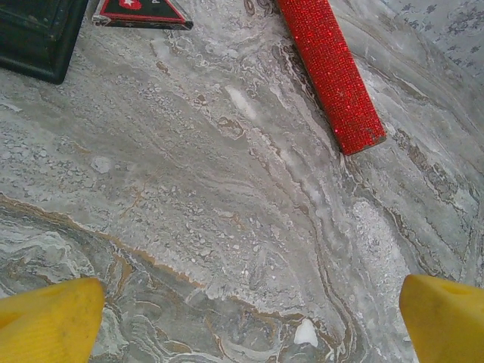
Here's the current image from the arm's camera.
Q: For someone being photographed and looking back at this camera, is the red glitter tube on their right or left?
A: left
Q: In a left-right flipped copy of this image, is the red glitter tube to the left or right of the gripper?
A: left
